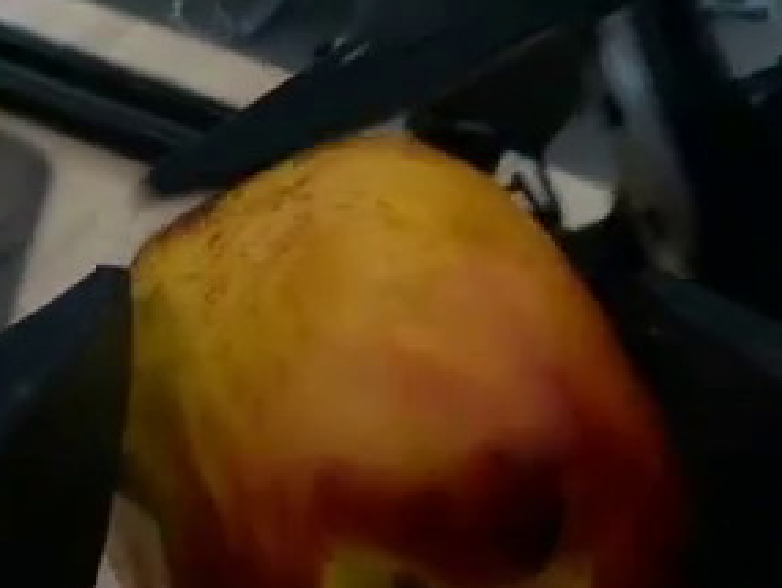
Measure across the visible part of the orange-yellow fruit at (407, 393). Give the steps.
Real size ≈ 5.4 cm
Endpoints: (135, 393), (646, 393)
Size in the image = 646 - 135 = 511 px
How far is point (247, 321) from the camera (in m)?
0.092
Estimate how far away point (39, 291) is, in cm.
41.0
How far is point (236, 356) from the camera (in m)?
0.091
